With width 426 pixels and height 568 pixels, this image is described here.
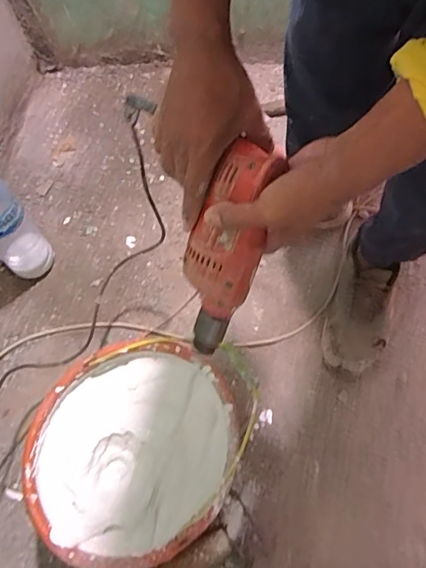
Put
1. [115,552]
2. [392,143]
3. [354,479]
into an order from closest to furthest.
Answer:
1. [392,143]
2. [115,552]
3. [354,479]

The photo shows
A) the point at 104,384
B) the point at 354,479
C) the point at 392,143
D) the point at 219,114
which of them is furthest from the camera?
the point at 354,479

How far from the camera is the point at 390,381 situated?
0.94 m

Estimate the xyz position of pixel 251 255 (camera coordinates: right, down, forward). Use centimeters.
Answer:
(3.7, -3.3, 47.2)

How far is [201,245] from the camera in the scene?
479 mm

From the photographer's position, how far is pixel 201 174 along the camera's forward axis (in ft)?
1.48

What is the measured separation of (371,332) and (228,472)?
0.36 metres

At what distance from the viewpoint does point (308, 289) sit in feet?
3.29

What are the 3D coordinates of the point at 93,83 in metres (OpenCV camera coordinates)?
(-0.315, -0.539, 1.246)

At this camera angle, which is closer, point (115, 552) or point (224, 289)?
point (224, 289)

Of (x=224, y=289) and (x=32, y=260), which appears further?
(x=32, y=260)

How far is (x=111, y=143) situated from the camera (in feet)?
3.85

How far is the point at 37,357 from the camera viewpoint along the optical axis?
3.251ft

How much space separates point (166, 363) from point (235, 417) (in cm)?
13.7

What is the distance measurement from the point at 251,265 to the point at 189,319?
517 mm

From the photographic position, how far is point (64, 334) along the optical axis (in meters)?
1.00

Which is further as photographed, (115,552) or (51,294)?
(51,294)

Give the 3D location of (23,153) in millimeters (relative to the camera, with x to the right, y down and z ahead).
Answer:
(-457, -325, 1173)

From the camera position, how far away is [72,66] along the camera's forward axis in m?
1.25

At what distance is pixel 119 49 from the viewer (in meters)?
1.19

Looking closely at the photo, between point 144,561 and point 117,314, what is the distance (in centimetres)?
44.2

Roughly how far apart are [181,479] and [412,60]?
60.7cm

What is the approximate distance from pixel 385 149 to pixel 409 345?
26.03 inches
